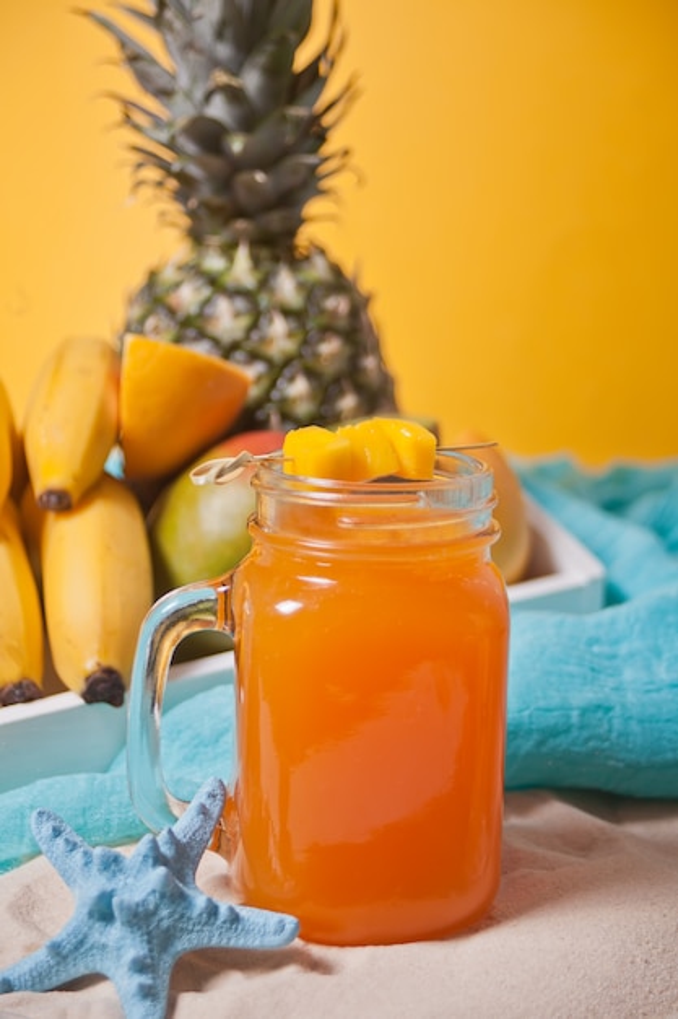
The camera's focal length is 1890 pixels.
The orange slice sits 0.750 m from the camera.
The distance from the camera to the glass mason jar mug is 0.548 m.
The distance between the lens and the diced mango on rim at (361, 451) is 0.559 m.
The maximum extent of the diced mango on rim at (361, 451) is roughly 0.045 m.
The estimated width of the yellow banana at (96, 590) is 0.040 m.
